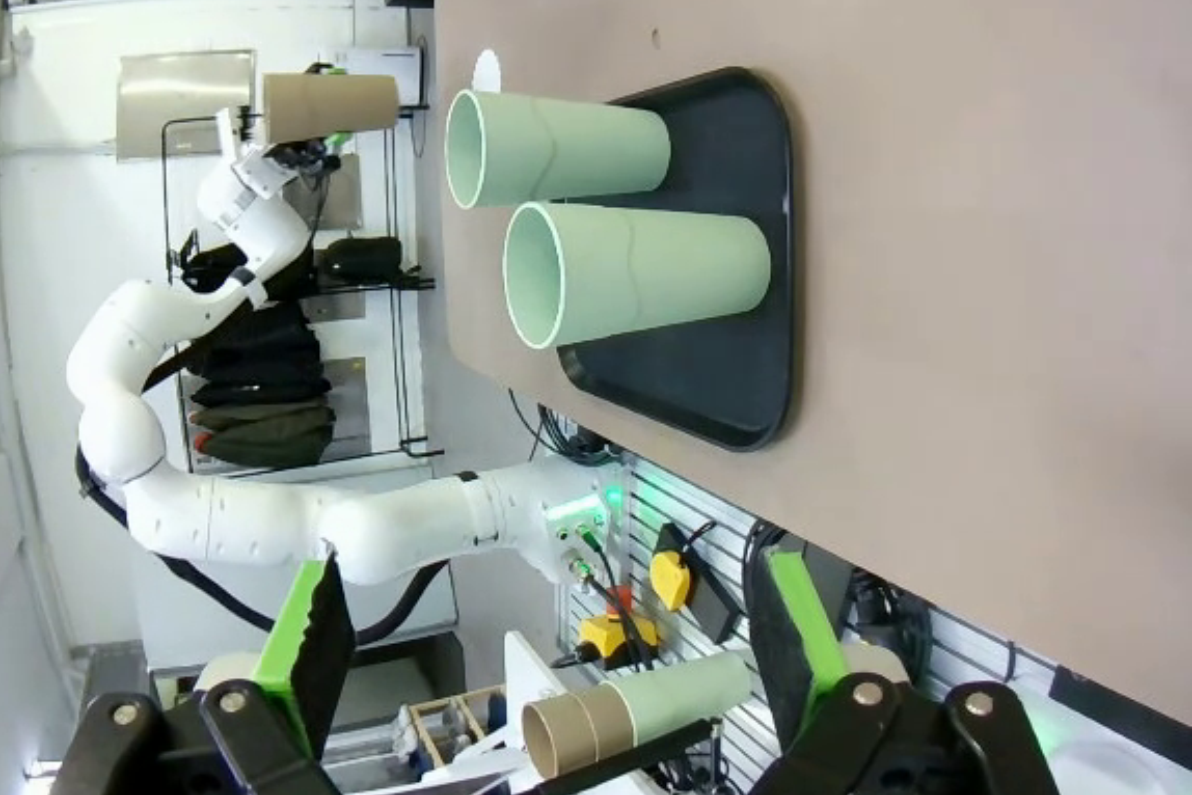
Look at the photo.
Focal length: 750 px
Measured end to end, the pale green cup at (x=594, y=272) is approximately 7 inches.
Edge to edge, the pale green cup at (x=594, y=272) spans 3 inches.
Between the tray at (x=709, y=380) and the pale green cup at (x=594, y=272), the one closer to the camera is the pale green cup.
